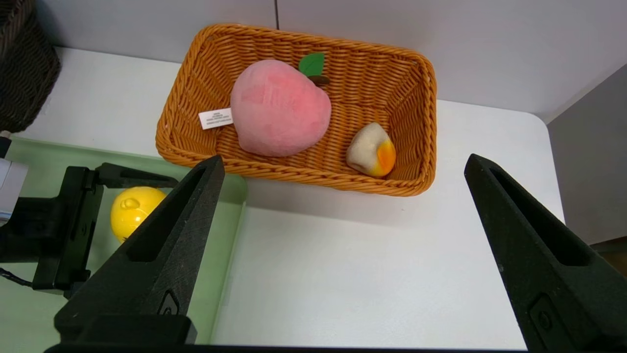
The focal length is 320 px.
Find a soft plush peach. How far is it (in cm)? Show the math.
Pixel: (279, 104)
Endpoints: (231, 108), (330, 108)
Apparent size = 330 - 231 = 99 px
Physical size ≈ 11.6 cm
Distance from the camera = focal length · physical size / apparent size = 320 · 11.6 / 99 = 37.5 cm
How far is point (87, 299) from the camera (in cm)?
6.3
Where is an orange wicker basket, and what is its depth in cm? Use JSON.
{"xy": [379, 89], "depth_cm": 43.3}
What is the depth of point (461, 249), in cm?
38.9
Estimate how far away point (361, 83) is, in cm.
43.0
